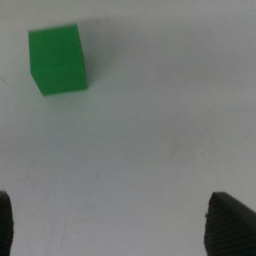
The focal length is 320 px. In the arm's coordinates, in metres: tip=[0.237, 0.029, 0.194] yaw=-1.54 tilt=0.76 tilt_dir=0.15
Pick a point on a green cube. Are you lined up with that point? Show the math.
Green cube: at (57, 60)
Where the gripper would land if lowered straight down: (123, 242)
Offset right in the picture ≈ -0.059 m
Offset up in the picture ≈ 0.168 m
Picture right, in the arm's axes = (cos(yaw), sin(yaw)) = (cos(-1.54), sin(-1.54)) = (0.031, -1.000)
Picture up, in the arm's axes = (-sin(yaw), cos(yaw)) = (1.000, 0.031)
Move = offset right × picture right + offset up × picture up = -0.059 × (0.031, -1.000) + 0.168 × (1.000, 0.031) = (0.166, 0.064) m
Goal = tip + move = (0.237, 0.029) + (0.166, 0.064) = (0.403, 0.093) m
Length of the move = √(0.166² + 0.064²) = 0.178 m
Lined up (within 0.02 m)? 0.178 ≥ 0.02, so no
